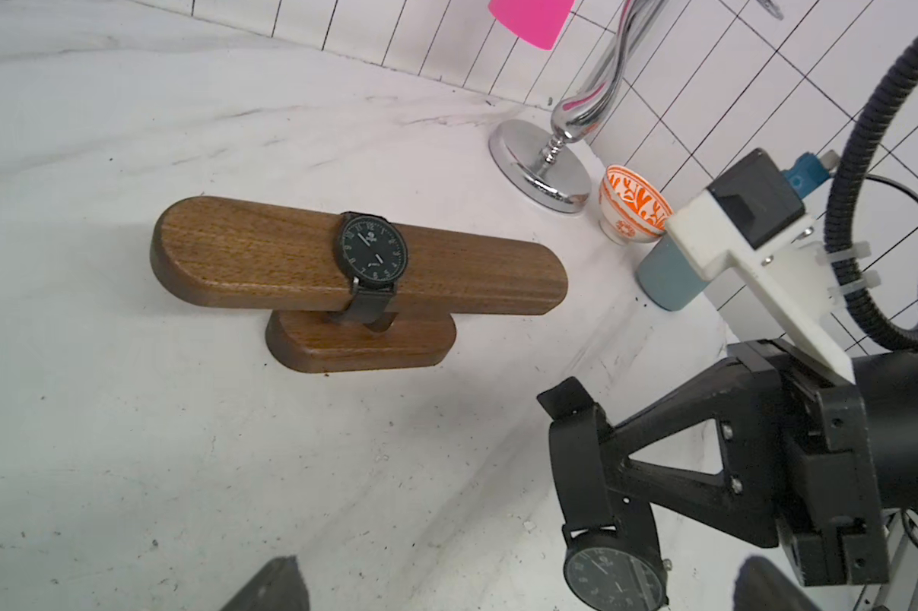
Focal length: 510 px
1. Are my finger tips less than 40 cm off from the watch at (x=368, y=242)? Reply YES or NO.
YES
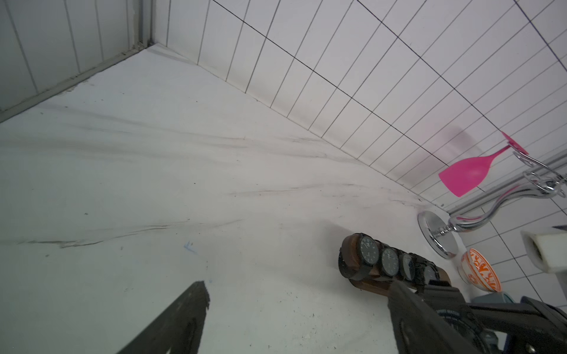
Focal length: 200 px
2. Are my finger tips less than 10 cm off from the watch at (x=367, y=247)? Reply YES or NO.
NO
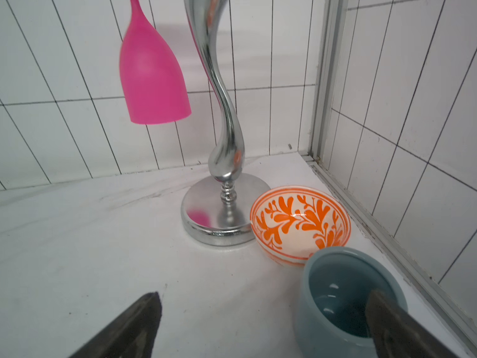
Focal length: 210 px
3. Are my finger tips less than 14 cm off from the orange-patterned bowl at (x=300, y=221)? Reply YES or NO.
NO
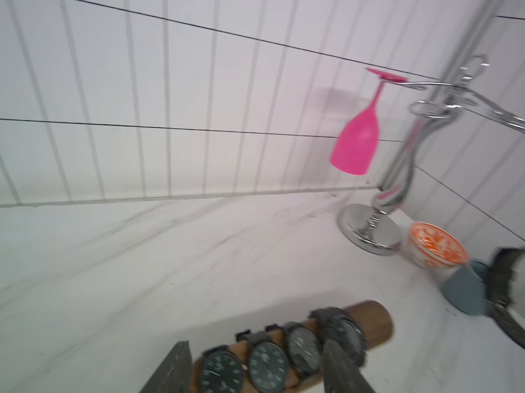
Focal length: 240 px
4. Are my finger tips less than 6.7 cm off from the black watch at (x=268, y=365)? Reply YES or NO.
NO
